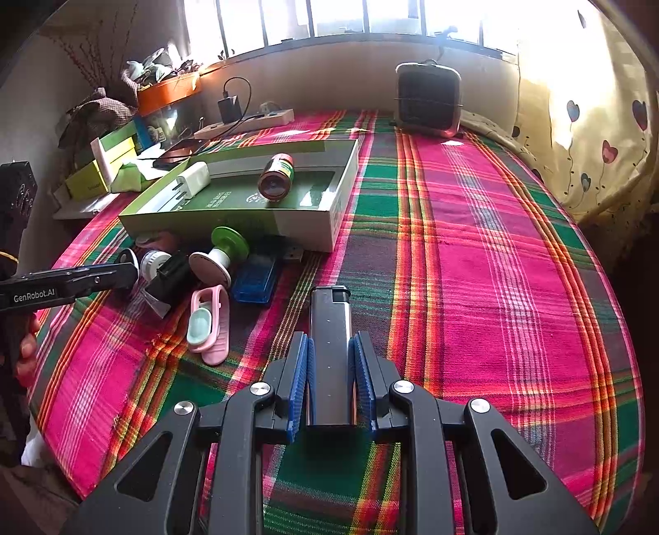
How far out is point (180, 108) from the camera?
54.0 cm

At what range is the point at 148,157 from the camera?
363mm

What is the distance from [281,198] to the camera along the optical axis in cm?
23.3

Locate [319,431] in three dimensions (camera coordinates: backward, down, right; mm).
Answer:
(-94, 67, -3)

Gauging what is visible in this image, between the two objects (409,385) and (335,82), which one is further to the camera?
(335,82)

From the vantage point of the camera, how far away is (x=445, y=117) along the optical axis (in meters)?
0.33

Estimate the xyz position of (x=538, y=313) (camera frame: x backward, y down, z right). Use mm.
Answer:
(-122, 25, 138)

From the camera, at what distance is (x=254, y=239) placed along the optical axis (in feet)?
0.60

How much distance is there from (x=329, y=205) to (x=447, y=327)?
4.04 inches

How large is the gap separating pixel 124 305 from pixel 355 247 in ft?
0.65

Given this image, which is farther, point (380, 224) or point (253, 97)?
point (253, 97)

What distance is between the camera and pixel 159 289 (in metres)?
0.15

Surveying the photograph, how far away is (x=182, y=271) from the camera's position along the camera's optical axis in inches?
6.13

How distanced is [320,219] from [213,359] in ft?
0.35

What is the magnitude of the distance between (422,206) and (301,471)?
0.22 m

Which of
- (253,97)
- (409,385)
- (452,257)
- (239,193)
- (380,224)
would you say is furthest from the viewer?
(253,97)

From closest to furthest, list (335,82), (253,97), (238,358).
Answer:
(238,358), (335,82), (253,97)

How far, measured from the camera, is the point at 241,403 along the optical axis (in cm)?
6.9

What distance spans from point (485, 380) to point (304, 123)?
545 mm

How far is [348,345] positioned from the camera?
0.384ft

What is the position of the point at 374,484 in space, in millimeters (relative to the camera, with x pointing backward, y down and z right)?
(-80, 89, 20)

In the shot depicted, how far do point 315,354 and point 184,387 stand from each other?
0.08 meters

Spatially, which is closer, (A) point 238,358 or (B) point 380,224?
(A) point 238,358
